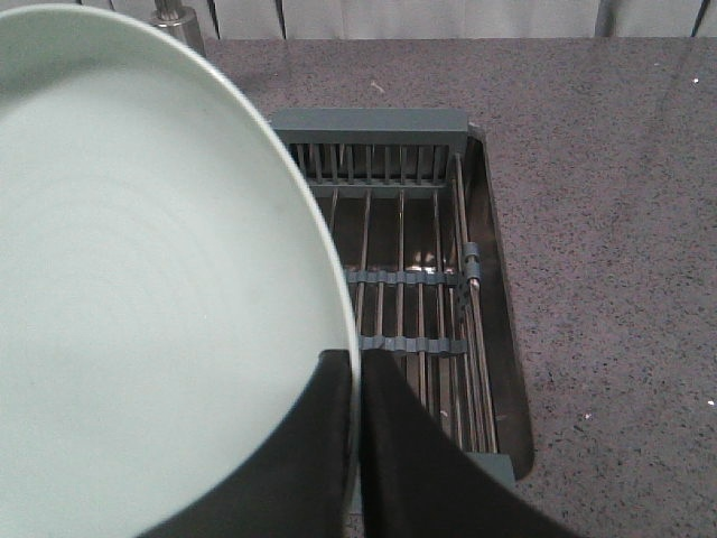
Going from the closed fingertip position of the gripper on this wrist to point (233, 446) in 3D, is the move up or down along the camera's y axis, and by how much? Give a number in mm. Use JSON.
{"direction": "down", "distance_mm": 20}

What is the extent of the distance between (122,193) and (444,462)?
0.117 meters

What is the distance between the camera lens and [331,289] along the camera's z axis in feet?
0.440

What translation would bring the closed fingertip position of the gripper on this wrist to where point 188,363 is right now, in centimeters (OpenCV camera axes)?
(-4.5, 0.0, 2.8)

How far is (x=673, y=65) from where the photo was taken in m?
0.579

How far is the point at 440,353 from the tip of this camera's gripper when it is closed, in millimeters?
324

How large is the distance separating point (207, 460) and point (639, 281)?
0.334 m

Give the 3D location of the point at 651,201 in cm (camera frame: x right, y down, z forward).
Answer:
(22.9, -4.0, 44.0)

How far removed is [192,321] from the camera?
149 mm

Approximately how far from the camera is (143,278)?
0.153 m

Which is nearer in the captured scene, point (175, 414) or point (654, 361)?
point (175, 414)

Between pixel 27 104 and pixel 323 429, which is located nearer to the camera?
pixel 323 429

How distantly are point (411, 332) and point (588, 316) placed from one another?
0.459ft

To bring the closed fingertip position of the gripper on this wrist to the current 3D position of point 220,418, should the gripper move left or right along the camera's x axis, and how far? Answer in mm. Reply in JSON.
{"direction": "left", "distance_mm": 36}

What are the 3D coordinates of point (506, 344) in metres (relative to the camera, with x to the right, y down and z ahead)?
(0.101, 0.063, 0.380)

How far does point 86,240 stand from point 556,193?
380 millimetres

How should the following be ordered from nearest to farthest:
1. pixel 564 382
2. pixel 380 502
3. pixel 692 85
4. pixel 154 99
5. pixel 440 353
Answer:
pixel 380 502 → pixel 154 99 → pixel 564 382 → pixel 440 353 → pixel 692 85

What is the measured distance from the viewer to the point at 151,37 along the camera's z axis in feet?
0.427

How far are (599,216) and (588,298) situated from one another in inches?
3.36

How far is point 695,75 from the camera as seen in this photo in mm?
564

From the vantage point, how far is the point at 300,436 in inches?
3.23

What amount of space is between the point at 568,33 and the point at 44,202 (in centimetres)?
61.8

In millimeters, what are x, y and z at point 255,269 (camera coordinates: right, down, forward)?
(-26, 5, 143)

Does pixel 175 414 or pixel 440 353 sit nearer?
pixel 175 414

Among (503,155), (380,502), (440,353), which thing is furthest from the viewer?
(503,155)

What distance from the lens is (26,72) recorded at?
0.495 ft

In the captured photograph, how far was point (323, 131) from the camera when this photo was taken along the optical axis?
0.530m
